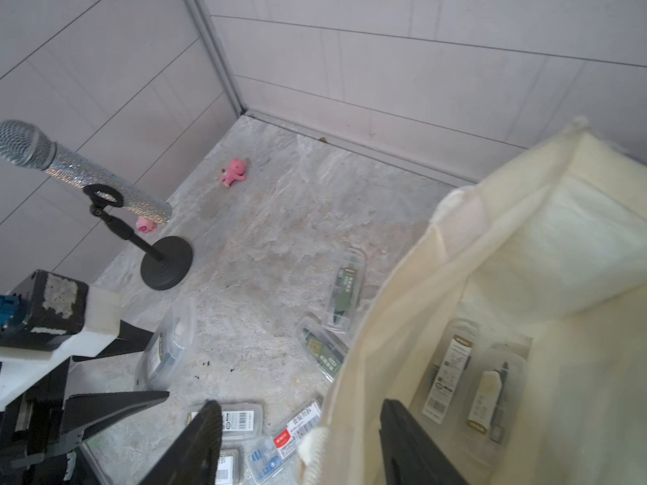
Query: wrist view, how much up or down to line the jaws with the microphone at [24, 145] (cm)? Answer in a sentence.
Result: Offset is 5.5 cm up.
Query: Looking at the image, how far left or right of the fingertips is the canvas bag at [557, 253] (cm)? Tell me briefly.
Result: Around 20.8 cm to the right.
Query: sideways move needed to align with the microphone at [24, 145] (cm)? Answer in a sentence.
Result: That's 32.8 cm to the left.
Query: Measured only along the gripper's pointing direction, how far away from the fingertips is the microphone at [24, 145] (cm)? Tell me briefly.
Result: Roughly 27.4 cm ahead of the tips.
